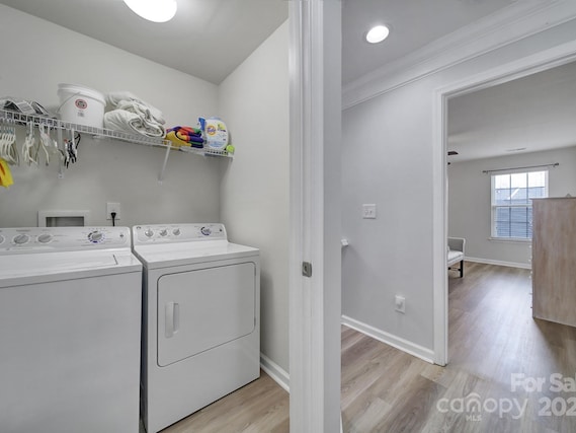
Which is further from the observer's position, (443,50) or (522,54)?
(443,50)

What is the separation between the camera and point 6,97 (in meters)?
1.40

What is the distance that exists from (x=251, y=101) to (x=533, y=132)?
436cm

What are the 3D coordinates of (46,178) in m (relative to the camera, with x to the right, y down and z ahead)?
(-1.49, -0.23, 1.58)

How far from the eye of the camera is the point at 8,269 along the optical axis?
1.09 meters

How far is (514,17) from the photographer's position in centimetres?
146

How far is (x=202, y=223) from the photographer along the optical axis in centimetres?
203

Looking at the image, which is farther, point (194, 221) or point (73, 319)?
point (194, 221)

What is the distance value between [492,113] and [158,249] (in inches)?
152

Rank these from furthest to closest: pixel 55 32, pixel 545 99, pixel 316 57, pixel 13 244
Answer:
pixel 545 99
pixel 55 32
pixel 13 244
pixel 316 57

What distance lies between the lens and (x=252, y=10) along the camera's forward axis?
58.2 inches

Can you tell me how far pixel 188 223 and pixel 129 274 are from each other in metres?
0.81

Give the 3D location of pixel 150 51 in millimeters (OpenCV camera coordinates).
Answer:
(-994, -1194, 1842)

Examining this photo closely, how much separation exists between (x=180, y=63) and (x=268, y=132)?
99 centimetres

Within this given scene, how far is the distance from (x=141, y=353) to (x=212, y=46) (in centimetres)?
198

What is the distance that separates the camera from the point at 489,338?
2183 millimetres

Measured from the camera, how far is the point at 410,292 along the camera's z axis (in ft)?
6.41

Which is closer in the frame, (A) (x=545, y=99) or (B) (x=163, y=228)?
(B) (x=163, y=228)

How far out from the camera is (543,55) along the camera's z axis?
55.2 inches

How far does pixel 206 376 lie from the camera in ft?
4.68

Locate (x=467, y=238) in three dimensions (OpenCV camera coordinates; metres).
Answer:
(4.06, 0.50, 5.65)

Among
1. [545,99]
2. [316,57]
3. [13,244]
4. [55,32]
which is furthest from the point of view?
[545,99]

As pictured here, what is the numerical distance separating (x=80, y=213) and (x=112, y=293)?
0.84 m
